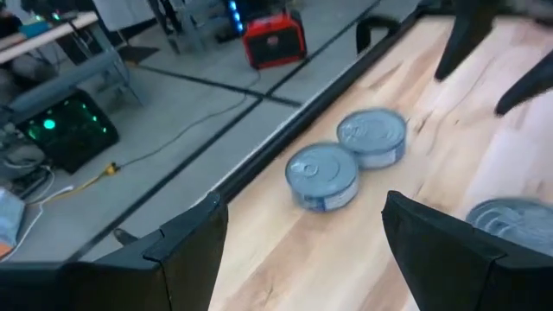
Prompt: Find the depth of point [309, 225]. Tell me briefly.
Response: Seen from the camera, point [309, 225] lies at a depth of 0.325 m.

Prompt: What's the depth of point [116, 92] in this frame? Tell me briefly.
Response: Relative to the camera, point [116, 92] sits at a depth of 3.088 m.

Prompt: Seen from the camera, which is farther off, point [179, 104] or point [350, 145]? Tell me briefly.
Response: Of the pair point [179, 104] and point [350, 145], the one farther out is point [179, 104].

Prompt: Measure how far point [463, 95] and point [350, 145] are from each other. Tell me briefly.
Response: The Euclidean distance from point [463, 95] to point [350, 145] measures 0.210 m.

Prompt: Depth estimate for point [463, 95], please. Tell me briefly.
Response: In this image, the depth of point [463, 95] is roughly 0.416 m.

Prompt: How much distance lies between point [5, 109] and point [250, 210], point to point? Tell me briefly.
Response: Straight-line distance, point [5, 109] to point [250, 210]: 2.748 m.

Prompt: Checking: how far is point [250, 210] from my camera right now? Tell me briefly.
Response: The camera is separated from point [250, 210] by 0.365 m.

